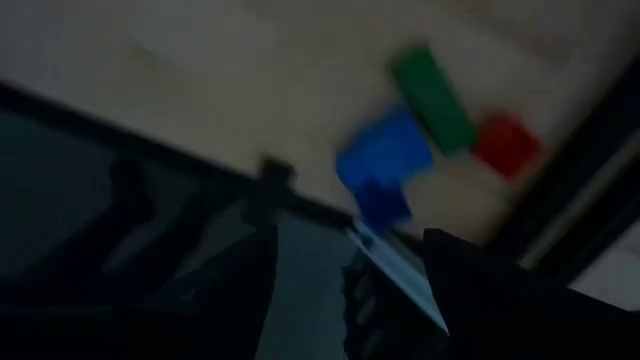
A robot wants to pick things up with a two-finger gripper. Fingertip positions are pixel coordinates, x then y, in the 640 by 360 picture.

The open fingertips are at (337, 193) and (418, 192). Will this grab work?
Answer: Yes

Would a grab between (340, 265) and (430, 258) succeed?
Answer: No

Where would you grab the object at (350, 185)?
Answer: [[340, 205], [422, 199]]

